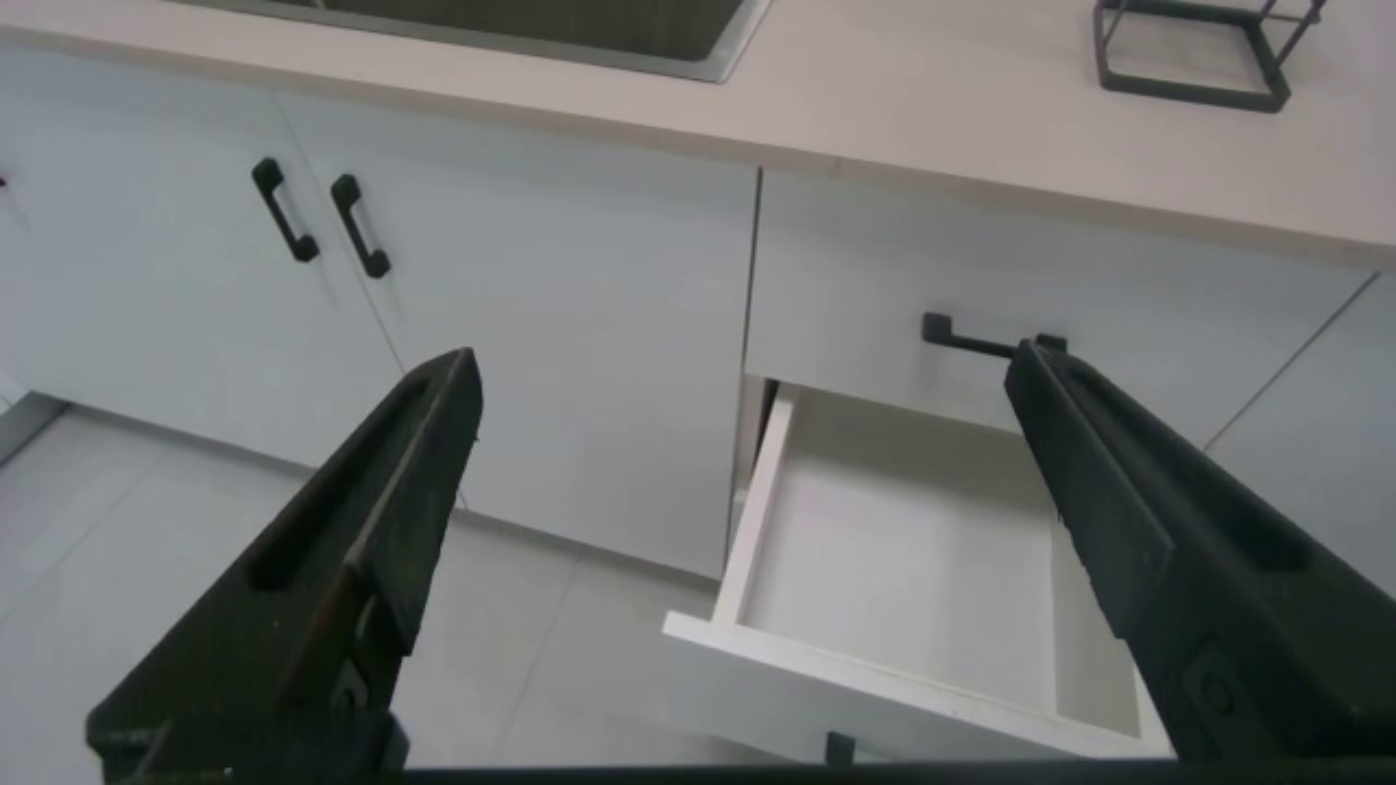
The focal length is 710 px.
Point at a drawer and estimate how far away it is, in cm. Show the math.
Position in the image: (1189, 317)
Opposite edges: (756, 275), (1280, 368)
Apparent size = √((1280 - 756)² + (368 - 275)²) = 532 px
Physical size ≈ 36.0 cm
Distance = focal length · physical size / apparent size = 710 · 36.0 / 532 = 48.0 cm
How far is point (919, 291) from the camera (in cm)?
49.8
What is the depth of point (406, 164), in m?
0.54
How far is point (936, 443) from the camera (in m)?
0.79
